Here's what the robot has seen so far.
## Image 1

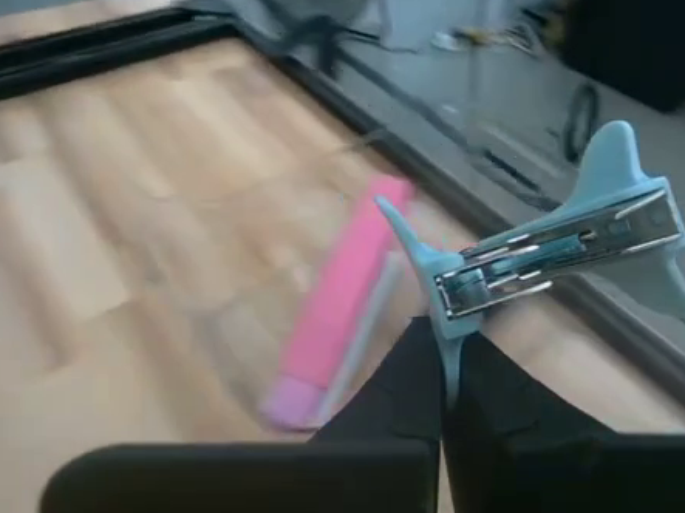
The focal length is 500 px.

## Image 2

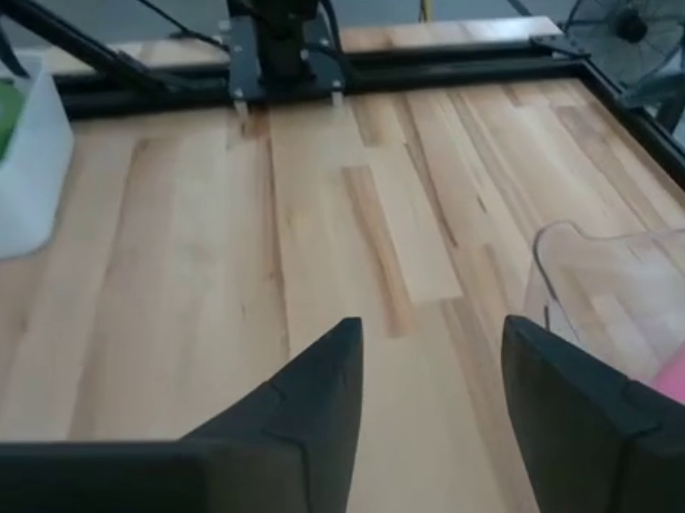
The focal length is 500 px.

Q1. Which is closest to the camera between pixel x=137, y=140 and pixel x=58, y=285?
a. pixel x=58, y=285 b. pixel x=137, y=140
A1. a

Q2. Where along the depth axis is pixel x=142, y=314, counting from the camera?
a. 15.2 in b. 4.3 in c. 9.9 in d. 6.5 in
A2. a

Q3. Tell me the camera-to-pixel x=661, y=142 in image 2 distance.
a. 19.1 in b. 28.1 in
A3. a

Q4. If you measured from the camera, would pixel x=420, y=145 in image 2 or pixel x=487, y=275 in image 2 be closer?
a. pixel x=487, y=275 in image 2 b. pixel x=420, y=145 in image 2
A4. a

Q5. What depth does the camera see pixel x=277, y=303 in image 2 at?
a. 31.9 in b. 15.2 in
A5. b

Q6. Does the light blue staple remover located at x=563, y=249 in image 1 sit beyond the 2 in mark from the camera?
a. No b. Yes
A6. b

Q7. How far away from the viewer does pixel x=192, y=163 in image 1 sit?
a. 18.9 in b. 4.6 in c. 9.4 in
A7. a

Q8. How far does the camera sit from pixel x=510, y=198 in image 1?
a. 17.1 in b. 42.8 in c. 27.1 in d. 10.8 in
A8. a

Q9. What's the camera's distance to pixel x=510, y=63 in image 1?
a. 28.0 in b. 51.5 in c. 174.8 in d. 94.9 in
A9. d

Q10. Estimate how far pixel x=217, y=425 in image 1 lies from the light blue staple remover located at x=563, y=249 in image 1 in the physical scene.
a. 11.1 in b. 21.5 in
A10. a

